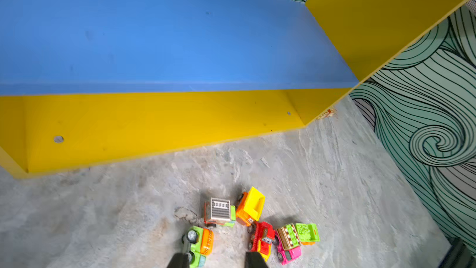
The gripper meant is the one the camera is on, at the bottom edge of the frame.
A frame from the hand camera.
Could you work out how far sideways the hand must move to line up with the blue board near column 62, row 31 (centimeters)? left by 12.3 cm
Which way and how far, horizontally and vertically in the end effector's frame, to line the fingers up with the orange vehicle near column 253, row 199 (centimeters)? right by 5.5 cm and down by 11.0 cm
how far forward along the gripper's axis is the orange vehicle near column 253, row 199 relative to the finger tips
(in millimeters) 173 mm
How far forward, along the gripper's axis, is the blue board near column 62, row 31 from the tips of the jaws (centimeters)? 11.9 cm
